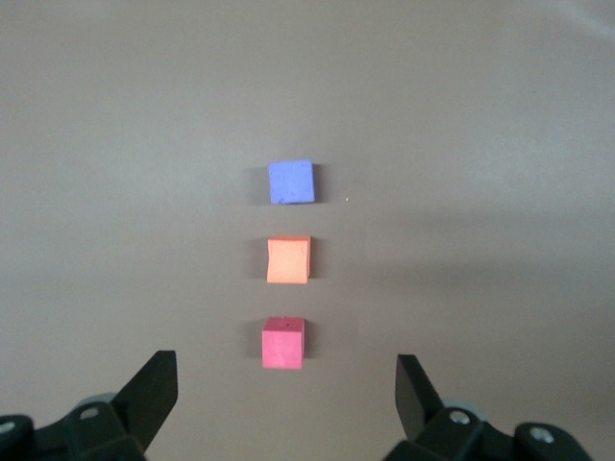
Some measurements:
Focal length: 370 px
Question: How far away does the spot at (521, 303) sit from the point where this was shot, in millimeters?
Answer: 595 mm

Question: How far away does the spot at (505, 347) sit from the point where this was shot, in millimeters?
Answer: 605 mm

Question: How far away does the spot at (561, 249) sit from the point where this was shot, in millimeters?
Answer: 583 mm

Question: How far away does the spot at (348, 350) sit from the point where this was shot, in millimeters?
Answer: 618 mm

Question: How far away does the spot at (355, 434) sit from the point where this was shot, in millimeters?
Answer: 636 mm

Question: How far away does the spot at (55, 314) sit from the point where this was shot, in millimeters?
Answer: 634 mm

